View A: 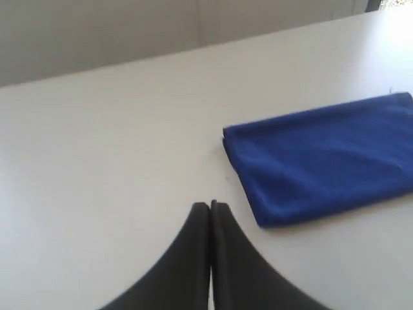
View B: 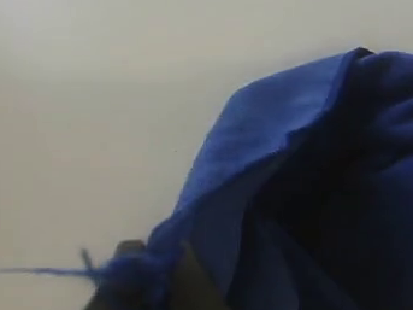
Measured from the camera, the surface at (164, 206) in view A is 39.6 cm away.
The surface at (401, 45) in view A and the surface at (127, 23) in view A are 55.7 cm apart.
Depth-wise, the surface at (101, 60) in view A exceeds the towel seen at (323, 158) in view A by 27.2 cm.
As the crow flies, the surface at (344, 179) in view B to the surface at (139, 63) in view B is 18.1 cm.
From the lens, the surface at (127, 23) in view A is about 66.1 cm away.
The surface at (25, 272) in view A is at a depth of 34.2 cm.
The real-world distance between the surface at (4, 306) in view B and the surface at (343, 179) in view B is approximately 24.1 cm.
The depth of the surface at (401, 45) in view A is 64.5 cm.
